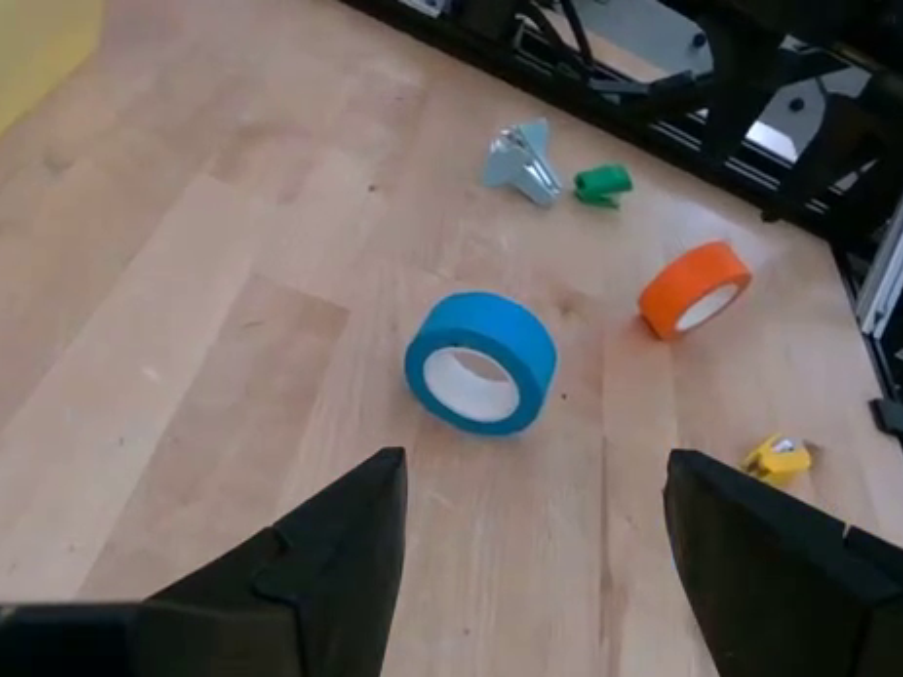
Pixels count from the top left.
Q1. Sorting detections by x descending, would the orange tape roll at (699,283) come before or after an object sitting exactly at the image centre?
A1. before

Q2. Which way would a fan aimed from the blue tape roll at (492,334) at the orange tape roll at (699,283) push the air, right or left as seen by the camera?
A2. right

